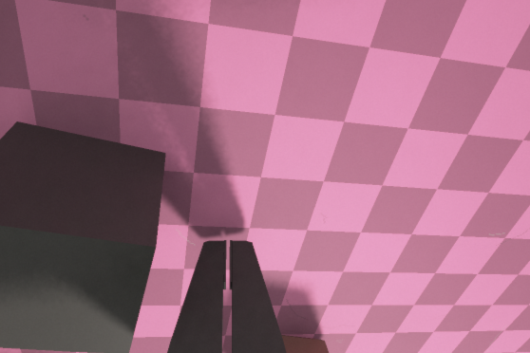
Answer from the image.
fingertip distance (the cube at 50,243) - 6 centimeters.
pixel 217,38 distance (gripper tips) - 7 centimeters.
tool tip to pixel 458,1 - 9 centimeters.
